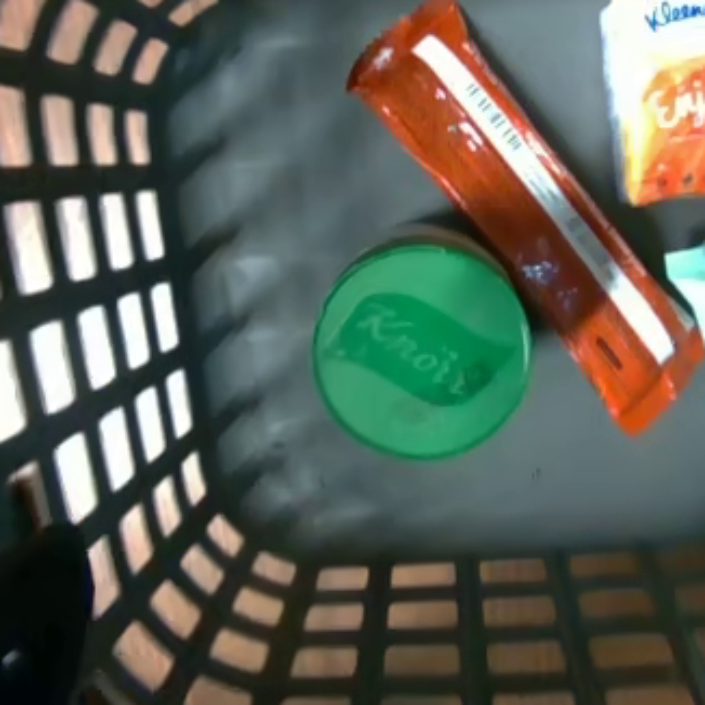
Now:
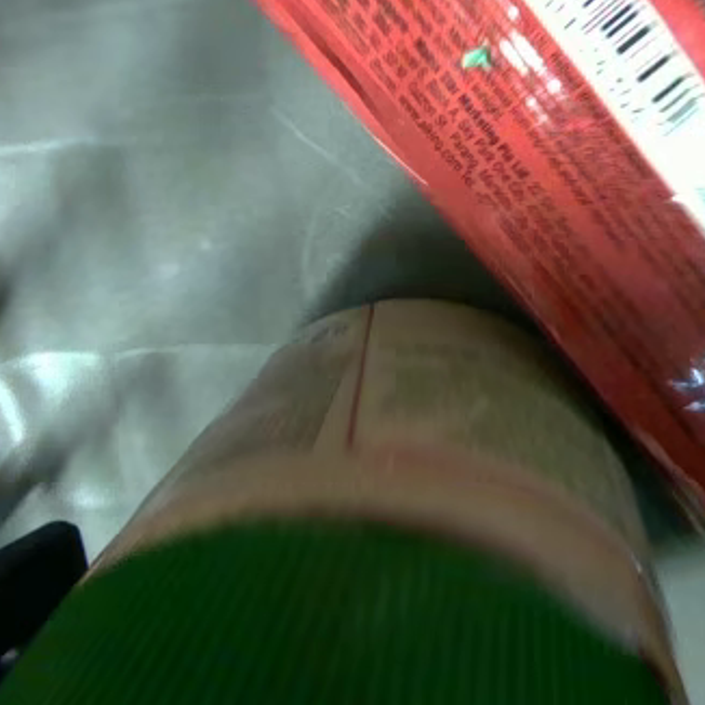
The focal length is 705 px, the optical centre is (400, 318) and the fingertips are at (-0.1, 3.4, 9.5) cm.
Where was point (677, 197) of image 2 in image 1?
[517, 175]
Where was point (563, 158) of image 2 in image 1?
[479, 166]
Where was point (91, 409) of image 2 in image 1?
[268, 286]
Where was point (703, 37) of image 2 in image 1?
[520, 123]
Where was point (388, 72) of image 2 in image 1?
[424, 132]
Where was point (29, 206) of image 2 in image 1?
[254, 191]
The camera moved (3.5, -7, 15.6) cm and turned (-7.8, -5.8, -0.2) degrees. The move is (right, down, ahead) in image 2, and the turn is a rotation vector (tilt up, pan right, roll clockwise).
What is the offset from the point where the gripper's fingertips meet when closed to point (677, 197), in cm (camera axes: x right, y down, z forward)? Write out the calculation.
Match in image 1: (517, 175)
Lens distortion: small
Corrected for the turn = (517, 175) rotated by (7.8, 5.8, 0.2) degrees = (599, 67)
Parallax in y = 67 - 197 = -130 px
Pixels from centre = 67 - 318 = -251 px
Depth = (focal length · move down - pixels from centre · move ahead) / parallax = (705 · (-7) - (-251) · 15.6) / (-130) = (-4935 - (-3915.6)) / (-130) = -1019.4 / (-130) = 7.8 cm
Right of the camera = (x - centre x) · depth / focal length = (677 - 400) · 7.8 / 705 = 3.1 cm
Down from the camera = (y - centre y) · depth / focal length = (197 - 318) · 7.8 / 705 = -1.3 cm
From the fingertips = (right, down, depth) - fingertips = (3.1, -1.3, 7.8) - (-0.1, 3.4, 9.5) = (3.2, -4.7, -1.7) cm
Between the fingers? no
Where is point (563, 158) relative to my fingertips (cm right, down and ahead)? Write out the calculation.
Match in image 1: (479, 166)
Lens distortion: small
Corrected for the turn = (479, 166) rotated by (7.8, 5.8, 0.2) degrees = (558, 59)
Parallax in y = 59 - 158 = -99 px
Pixels from centre = 59 - 318 = -259 px
Depth = (focal length · move down - pixels from centre · move ahead) / parallax = (705 · (-7) - (-259) · 15.6) / (-99) = (-4935 - (-4040.4)) / (-99) = -894.6 / (-99) = 9.0 cm
Right of the camera = (x - centre x) · depth / focal length = (563 - 400) · 9.0 / 705 = 2.1 cm
Down from the camera = (y - centre y) · depth / focal length = (158 - 318) · 9.0 / 705 = -2.0 cm
From the fingertips = (right, down, depth) - fingertips = (2.1, -2.0, 9.0) - (-0.1, 3.4, 9.5) = (2.2, -5.4, -0.5) cm
Between the fingers? no
